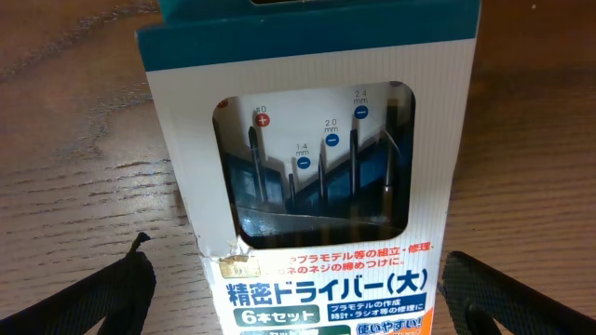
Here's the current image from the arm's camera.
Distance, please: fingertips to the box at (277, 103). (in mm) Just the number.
54

